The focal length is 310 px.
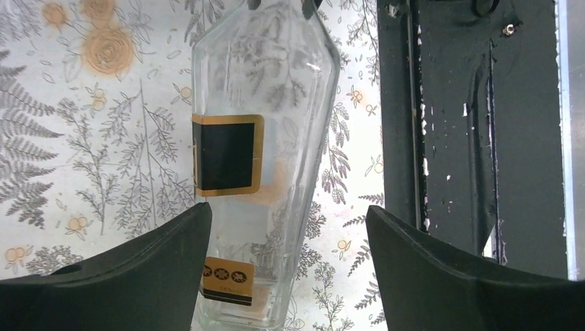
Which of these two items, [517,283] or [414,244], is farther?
[414,244]

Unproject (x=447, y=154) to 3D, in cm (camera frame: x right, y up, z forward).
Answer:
(13.5, 1.0, 26.6)

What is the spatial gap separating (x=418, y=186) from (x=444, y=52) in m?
0.118

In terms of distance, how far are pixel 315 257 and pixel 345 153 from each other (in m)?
0.094

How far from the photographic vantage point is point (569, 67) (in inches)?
10.44

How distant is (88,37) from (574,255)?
0.461 meters

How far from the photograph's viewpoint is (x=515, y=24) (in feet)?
0.862

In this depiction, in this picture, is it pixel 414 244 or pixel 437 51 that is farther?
pixel 437 51

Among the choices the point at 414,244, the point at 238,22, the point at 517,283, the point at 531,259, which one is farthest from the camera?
the point at 531,259

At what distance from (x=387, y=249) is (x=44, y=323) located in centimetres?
10.2

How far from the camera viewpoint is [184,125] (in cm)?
26.8

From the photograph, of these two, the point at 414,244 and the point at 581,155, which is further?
the point at 581,155

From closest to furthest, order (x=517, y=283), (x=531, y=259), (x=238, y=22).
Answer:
(x=517, y=283) < (x=238, y=22) < (x=531, y=259)

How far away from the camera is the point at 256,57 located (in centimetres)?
14.6

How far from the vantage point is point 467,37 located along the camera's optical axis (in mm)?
267

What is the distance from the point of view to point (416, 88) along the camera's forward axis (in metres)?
0.270

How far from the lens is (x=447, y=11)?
0.878ft

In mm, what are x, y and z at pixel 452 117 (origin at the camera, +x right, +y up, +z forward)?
(138, 41, 267)

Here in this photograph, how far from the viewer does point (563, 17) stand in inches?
10.47

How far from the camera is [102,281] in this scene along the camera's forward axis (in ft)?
0.206

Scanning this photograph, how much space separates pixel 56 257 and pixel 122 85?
0.159m

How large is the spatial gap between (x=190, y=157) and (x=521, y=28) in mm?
304

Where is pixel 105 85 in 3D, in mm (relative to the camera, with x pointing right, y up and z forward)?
(-162, 69, 269)
